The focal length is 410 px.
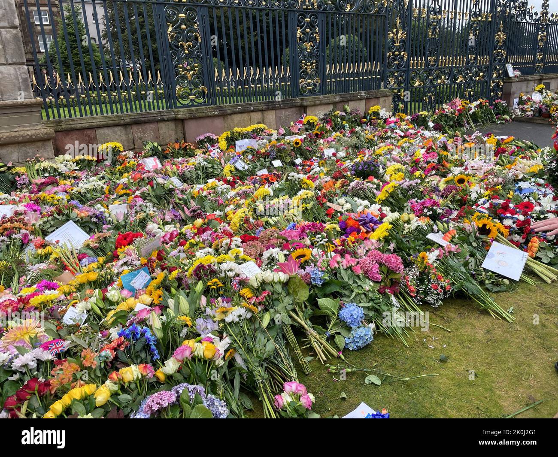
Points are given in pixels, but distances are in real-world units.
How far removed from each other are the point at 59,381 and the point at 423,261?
2419 millimetres

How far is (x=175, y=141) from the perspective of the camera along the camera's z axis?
23.4 ft

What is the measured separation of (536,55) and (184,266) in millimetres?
16075

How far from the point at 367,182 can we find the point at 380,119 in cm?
484

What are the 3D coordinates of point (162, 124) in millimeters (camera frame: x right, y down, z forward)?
(-1995, -1779, 6969)

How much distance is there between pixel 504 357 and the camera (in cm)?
239

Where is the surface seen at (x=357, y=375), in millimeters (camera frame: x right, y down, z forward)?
(447, 832, 2316)

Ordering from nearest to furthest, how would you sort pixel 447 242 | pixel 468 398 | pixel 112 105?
pixel 468 398 < pixel 447 242 < pixel 112 105

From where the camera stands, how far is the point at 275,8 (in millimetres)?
7676

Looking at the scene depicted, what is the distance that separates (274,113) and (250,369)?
670cm

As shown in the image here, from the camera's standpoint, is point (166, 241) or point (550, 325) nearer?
point (550, 325)

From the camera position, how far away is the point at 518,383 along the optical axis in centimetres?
218

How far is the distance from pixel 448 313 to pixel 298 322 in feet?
3.63

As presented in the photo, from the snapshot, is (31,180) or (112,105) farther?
(112,105)

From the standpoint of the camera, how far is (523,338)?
8.42ft

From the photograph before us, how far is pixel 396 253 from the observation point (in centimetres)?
328

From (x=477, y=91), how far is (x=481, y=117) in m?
1.95

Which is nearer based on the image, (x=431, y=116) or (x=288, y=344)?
(x=288, y=344)

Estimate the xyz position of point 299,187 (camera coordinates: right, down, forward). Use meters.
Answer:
(0.24, -0.48, 4.77)

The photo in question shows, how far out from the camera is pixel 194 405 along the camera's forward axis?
1.76 metres

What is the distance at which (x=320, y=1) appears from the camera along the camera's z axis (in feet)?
27.4

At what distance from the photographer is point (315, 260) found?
291 cm

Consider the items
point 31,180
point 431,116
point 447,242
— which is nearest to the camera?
point 447,242
